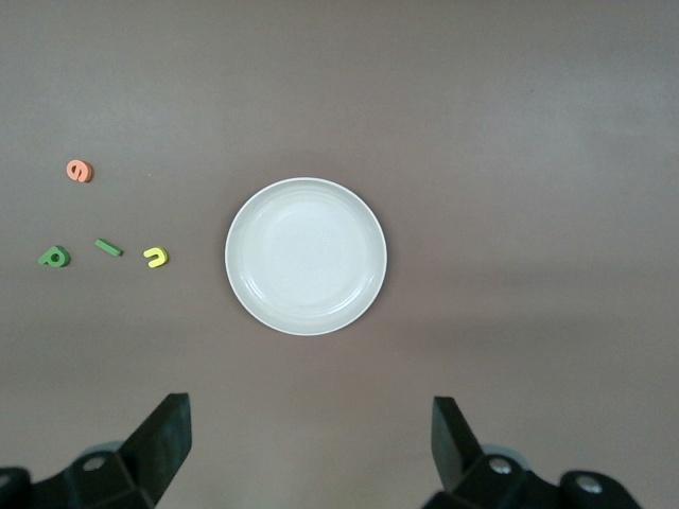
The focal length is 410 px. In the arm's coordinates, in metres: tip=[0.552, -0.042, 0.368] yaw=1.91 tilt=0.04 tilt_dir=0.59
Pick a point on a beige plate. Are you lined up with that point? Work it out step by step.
Beige plate: at (306, 256)
Going straight down, the gripper lands at: (327, 258)
Error right in the picture ≈ -0.027 m
Error up in the picture ≈ 0.003 m
Picture right, in the arm's axes = (cos(yaw), sin(yaw)) = (cos(1.91), sin(1.91)) = (-0.333, 0.943)
Picture up, in the arm's axes = (-sin(yaw), cos(yaw)) = (-0.943, -0.333)
Move = error right · picture right + error up · picture up = -0.027 · (-0.333, 0.943) + 0.003 · (-0.943, -0.333) = (0.006, -0.026) m
Goal = tip + move = (0.552, -0.042) + (0.006, -0.026) = (0.558, -0.068) m
Distance to move = √(0.006² + (-0.026)²) = 0.027 m
Lined up (within 0.02 m)? 0.027 ≥ 0.02, so no
